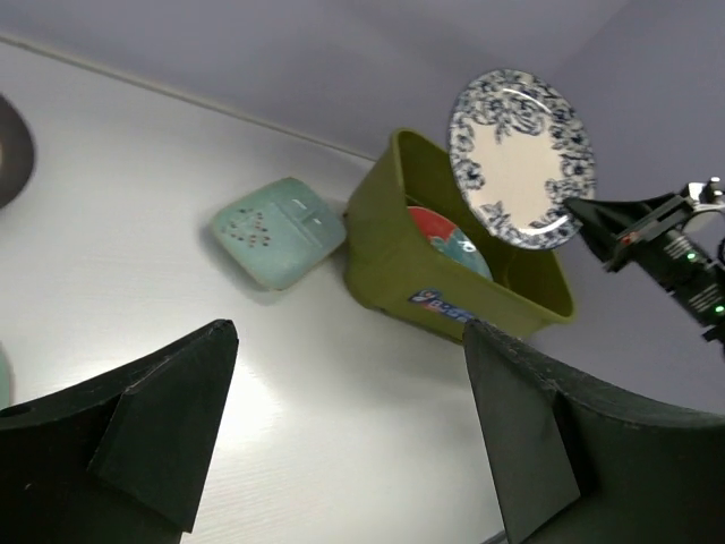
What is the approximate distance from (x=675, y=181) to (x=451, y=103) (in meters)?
0.423

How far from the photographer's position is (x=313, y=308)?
59.6 centimetres

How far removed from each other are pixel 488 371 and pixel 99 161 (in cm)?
54.5

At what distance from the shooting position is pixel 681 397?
710mm

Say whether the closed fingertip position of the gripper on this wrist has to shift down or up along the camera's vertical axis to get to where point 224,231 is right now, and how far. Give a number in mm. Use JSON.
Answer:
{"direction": "up", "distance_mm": 75}

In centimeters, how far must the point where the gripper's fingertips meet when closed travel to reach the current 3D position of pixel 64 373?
34.7

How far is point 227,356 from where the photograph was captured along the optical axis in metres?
0.140

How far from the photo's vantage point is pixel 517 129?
0.519m

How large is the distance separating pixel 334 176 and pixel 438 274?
1.064 ft

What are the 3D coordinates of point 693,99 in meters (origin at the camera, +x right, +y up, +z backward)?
(0.535, 0.292, -0.714)

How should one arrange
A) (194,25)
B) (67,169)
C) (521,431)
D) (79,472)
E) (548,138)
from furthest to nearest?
(194,25)
(548,138)
(67,169)
(521,431)
(79,472)

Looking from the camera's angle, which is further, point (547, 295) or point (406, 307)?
point (547, 295)

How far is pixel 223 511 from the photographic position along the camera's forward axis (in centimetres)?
39.6

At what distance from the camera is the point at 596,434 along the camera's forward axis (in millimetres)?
65

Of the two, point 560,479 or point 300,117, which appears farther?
point 300,117

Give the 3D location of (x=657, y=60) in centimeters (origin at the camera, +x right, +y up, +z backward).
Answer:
(50.4, 37.6, -75.7)

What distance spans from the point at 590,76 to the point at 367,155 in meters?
0.454

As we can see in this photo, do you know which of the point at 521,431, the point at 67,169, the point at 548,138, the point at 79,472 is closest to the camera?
the point at 79,472

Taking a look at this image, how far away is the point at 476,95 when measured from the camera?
49.0 cm

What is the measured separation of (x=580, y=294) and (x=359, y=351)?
48.3 cm

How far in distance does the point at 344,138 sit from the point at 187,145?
34.4 centimetres

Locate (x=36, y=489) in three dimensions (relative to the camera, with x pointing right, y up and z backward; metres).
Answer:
(-0.046, -0.029, -0.061)

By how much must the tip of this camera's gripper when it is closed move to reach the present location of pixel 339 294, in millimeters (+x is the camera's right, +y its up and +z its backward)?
(-32, -6, -493)

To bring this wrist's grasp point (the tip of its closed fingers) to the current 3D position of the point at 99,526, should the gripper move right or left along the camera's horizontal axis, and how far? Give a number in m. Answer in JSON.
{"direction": "left", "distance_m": 0.040}

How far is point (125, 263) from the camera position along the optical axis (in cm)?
46.5

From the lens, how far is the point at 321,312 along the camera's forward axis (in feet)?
1.972

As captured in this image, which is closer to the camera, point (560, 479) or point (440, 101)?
point (560, 479)
